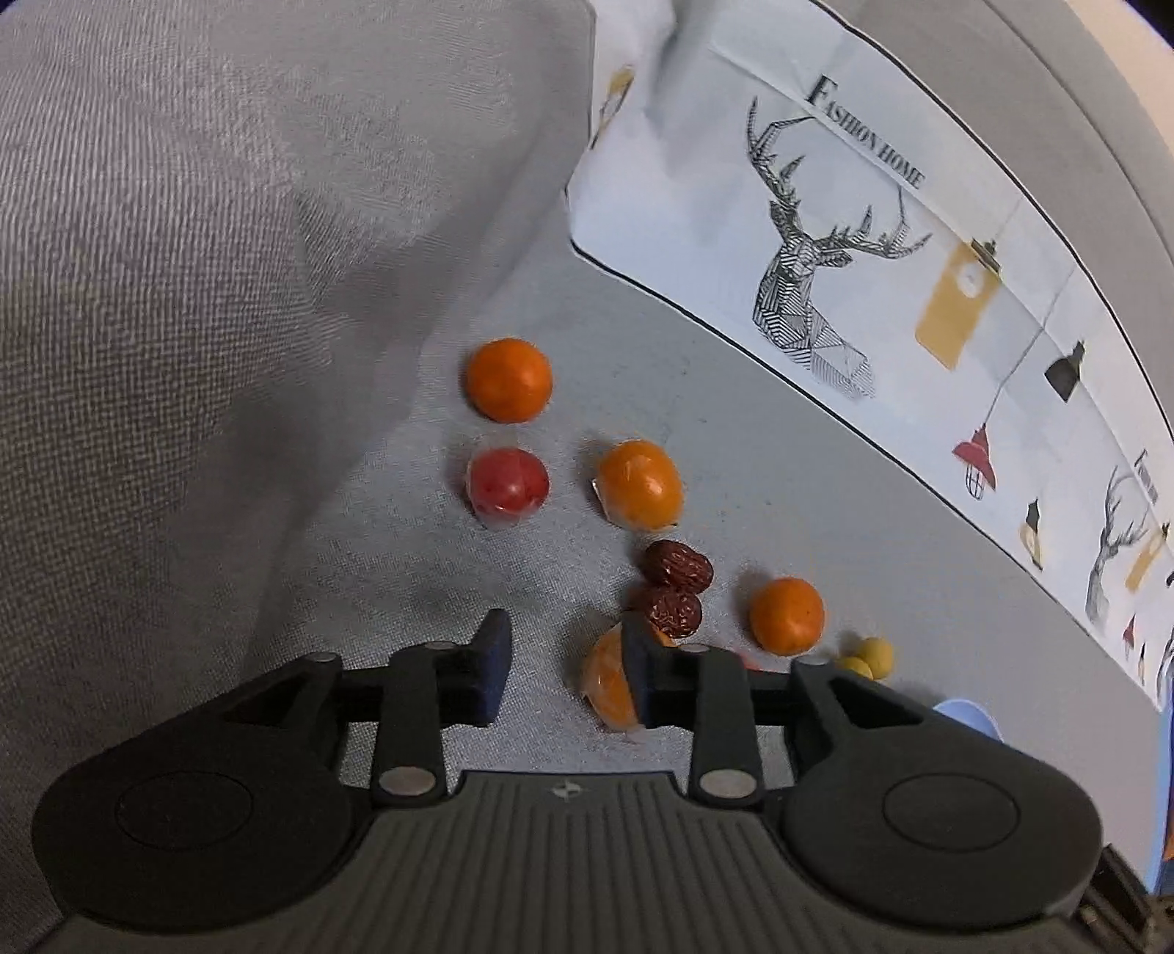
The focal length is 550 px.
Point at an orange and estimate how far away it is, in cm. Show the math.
Location: (507, 376)
Opposite edges: (465, 380), (552, 380)
Apparent size = 552 - 465 = 87 px
True size ≈ 3.9 cm
Distance from the camera = focal length · true size / apparent size = 550 · 3.9 / 87 = 24.7 cm
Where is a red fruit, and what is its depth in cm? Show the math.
Location: (507, 485)
Opposite edges: (468, 498), (546, 472)
Apparent size = √((546 - 468)² + (498 - 472)²) = 82 px
True size ≈ 3.4 cm
Distance from the camera = focal length · true size / apparent size = 550 · 3.4 / 82 = 22.8 cm
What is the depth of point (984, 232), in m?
0.347
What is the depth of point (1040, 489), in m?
0.443
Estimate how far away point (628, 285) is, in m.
0.329
